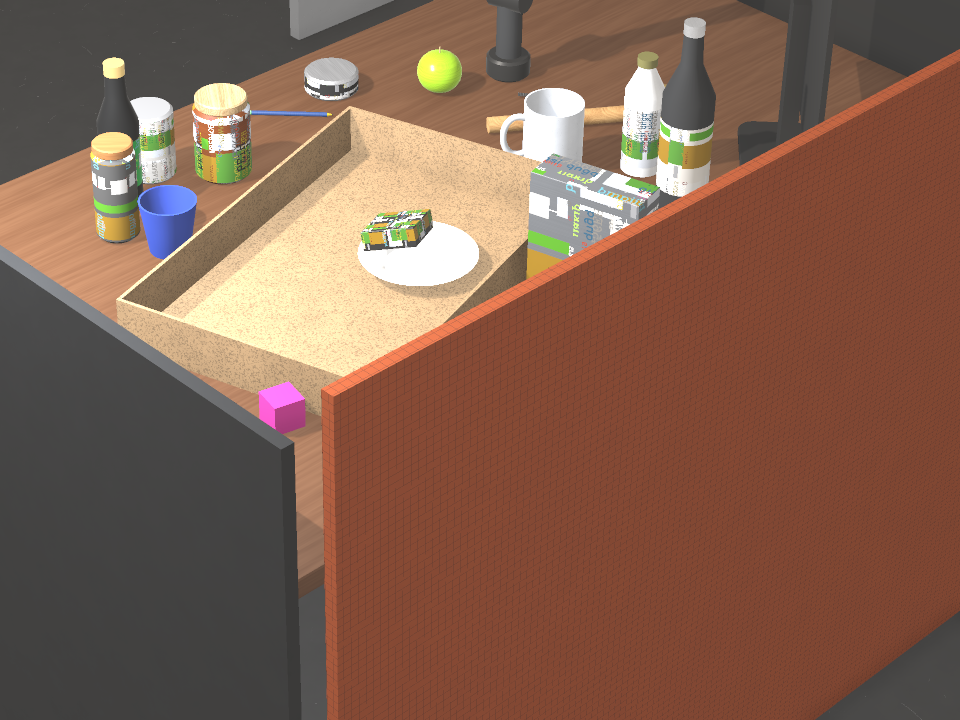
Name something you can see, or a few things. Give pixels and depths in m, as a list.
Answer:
- bottle (686, 121): 3.516 m
- can (331, 79): 3.859 m

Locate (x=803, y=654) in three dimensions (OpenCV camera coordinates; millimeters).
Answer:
(488, 445, 3756)

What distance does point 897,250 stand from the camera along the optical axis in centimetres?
342.1

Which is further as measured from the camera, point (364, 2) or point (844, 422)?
point (364, 2)

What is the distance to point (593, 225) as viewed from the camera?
3.298 m

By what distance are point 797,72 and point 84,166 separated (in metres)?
1.061

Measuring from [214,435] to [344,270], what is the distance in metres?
0.642

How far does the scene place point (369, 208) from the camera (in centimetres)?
361.2

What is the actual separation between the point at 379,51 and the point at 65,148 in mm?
1440

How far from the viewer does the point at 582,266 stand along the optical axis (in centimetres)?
289.5

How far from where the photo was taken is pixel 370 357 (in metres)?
3.306

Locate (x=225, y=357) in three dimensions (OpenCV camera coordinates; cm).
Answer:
(-33.1, -0.3, 323.2)

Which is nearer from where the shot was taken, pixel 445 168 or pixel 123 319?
pixel 123 319

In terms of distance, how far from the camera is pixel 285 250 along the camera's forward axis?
3.516m

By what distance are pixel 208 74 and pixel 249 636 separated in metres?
2.721

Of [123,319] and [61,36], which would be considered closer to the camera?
[123,319]

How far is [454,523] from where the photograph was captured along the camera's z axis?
2935mm

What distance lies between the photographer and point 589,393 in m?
3.023
